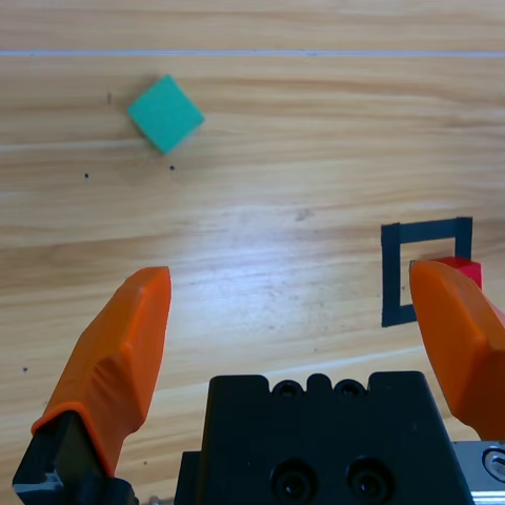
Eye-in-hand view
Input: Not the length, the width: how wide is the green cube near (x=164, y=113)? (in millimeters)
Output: 41 millimetres.
